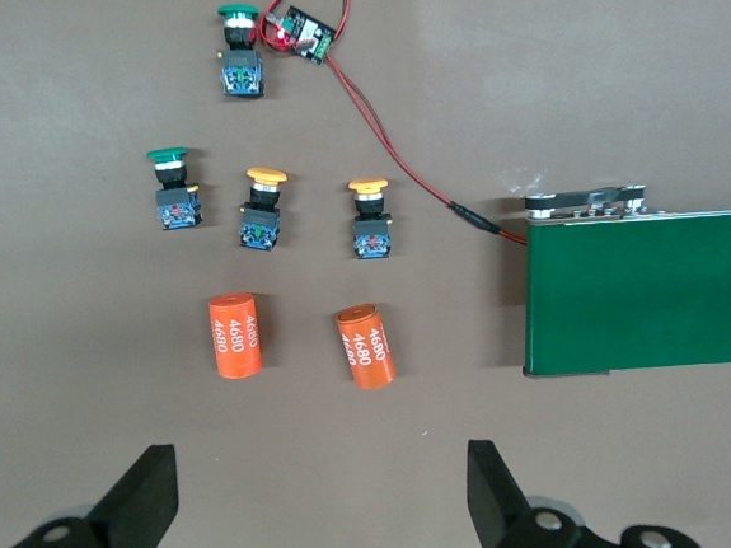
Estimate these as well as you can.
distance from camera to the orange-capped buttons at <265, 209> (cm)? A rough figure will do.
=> 48
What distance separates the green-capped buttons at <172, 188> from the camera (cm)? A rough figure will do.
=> 48
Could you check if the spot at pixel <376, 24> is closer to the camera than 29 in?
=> yes
